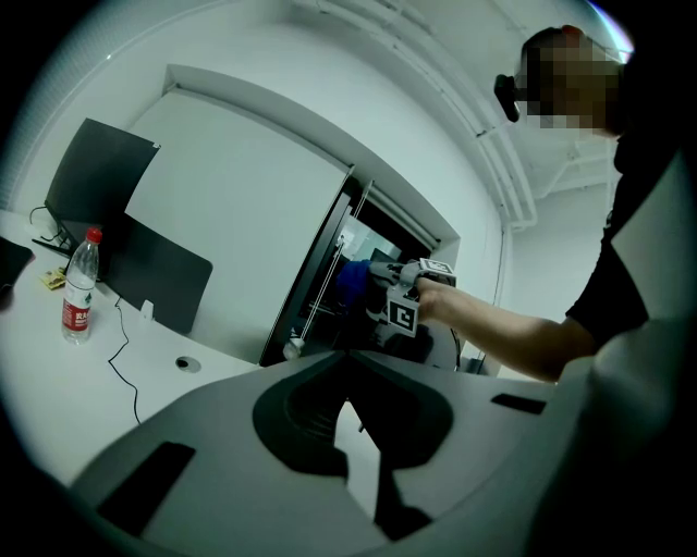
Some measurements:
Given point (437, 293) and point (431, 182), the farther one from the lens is point (431, 182).
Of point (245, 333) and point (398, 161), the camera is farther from point (398, 161).
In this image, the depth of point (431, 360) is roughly 0.52 metres.
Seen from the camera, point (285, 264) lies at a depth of 0.67 metres.
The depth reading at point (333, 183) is 0.76 metres.
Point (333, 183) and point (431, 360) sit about 0.89 metres from each other.
